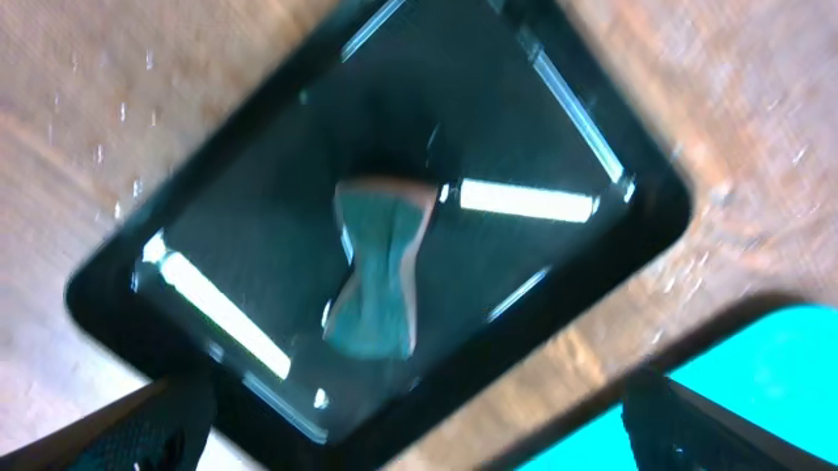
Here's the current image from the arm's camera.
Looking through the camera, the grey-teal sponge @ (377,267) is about 214 millimetres away.
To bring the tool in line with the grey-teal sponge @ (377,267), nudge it left.
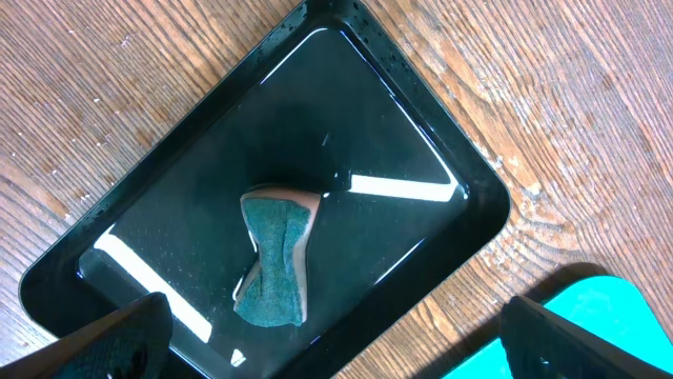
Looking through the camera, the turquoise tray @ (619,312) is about 292 millimetres away.
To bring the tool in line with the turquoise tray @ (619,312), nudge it right.
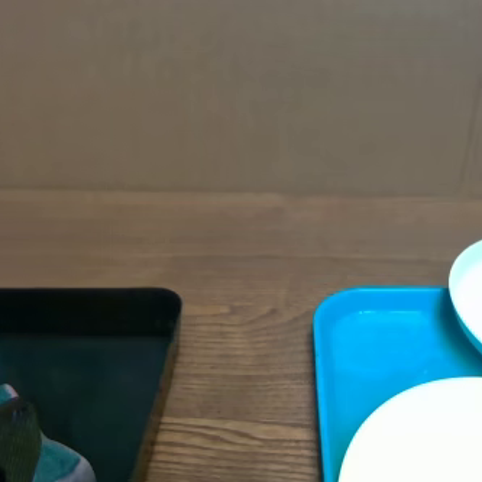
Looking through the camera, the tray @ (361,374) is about 330 millimetres away.
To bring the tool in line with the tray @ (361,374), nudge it right.
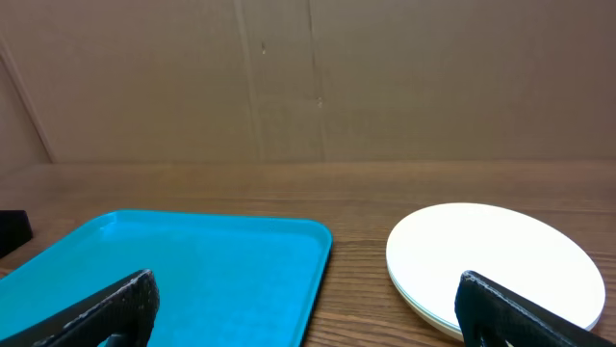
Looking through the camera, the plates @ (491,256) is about 335 millimetres away.
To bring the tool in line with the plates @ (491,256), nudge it right.
